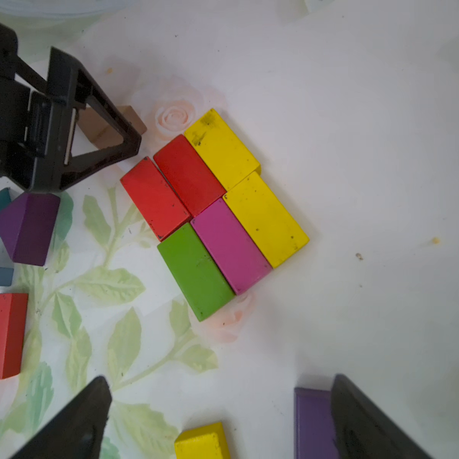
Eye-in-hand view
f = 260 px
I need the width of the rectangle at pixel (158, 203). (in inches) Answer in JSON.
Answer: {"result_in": 1.1}
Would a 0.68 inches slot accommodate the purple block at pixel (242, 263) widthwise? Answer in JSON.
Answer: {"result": false}
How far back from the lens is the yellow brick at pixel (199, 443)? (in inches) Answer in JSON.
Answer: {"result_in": 6.3}
